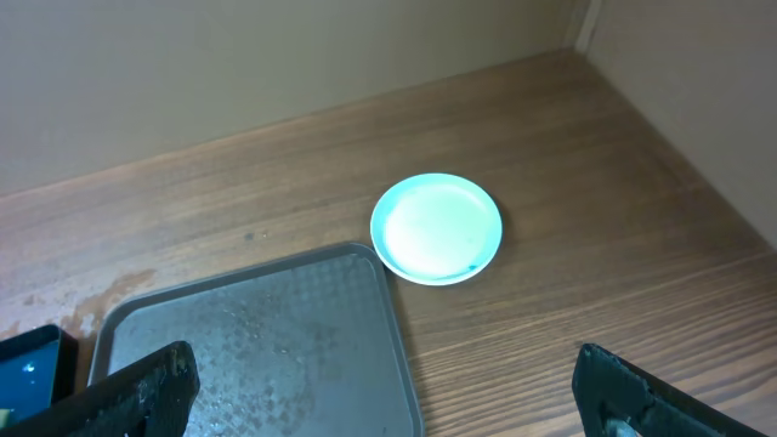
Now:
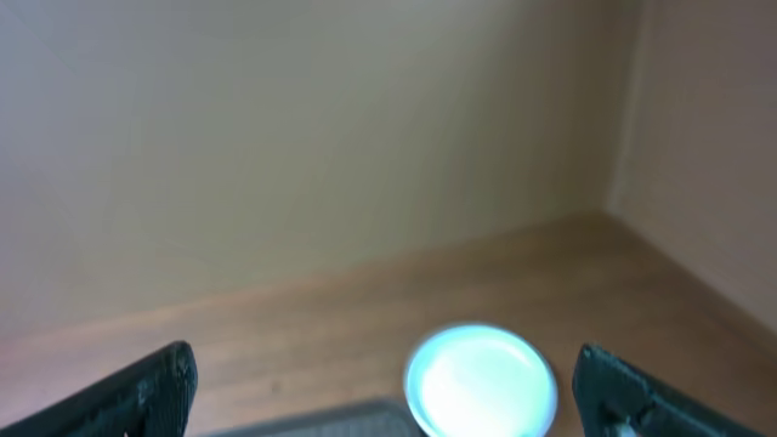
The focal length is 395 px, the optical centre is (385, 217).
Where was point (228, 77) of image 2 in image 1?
out of view
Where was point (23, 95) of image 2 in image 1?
out of view
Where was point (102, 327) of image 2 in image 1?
[60, 187]
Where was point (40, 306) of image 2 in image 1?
out of view
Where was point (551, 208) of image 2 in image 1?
[519, 45]
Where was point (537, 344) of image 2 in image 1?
[491, 187]
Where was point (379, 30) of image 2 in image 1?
out of view
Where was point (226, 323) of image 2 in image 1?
[190, 178]
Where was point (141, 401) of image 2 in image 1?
on the gripper
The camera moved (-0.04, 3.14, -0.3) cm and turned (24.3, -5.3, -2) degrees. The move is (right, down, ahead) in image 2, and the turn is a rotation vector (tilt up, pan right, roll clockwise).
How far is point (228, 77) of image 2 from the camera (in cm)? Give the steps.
Same point in image 1: out of view, so can't triangulate
Depth by eye ≈ 59.2 cm
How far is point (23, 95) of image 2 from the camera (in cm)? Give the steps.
Same point in image 1: out of view, so can't triangulate
Depth by eye ≈ 55.9 cm
